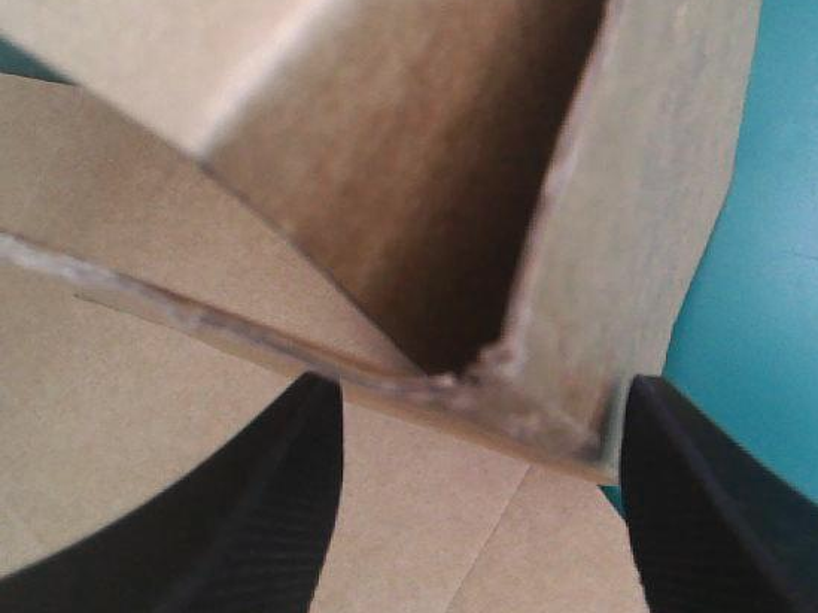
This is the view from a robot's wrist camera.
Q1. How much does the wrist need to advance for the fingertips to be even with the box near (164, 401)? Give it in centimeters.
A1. ~16.1 cm

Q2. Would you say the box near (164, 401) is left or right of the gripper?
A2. Left

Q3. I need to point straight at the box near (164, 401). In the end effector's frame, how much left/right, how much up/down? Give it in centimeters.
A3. Left by 13.1 cm, then down by 10.2 cm

